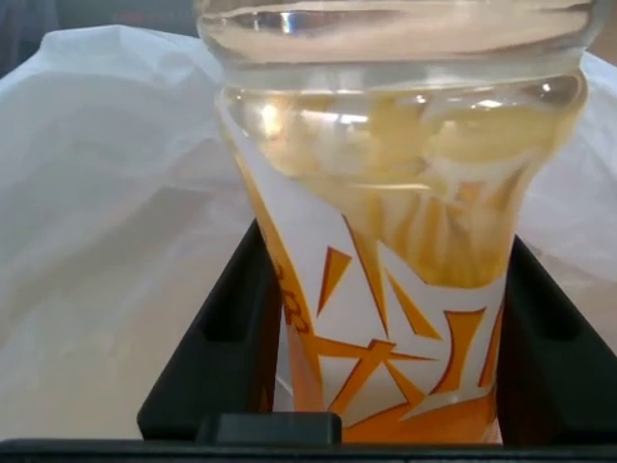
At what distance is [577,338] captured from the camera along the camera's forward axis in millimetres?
74

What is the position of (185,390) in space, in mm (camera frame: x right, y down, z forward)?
(-20, 26, 70)

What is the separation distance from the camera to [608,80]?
14.7 cm

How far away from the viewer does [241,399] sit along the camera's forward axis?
0.069 metres

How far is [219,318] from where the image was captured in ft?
0.281

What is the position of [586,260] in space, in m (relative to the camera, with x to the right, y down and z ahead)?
(0.118, 0.012, 0.169)

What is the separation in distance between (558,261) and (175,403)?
0.169m

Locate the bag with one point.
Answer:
[77, 217]

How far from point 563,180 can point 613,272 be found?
0.046 m

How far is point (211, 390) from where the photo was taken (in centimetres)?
7.0

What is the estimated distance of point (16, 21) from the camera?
33.1 cm

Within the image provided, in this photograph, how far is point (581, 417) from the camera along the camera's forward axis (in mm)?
61

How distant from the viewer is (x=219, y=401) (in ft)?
0.224

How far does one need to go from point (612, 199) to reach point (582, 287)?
48 millimetres

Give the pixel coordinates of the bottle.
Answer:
(392, 257)
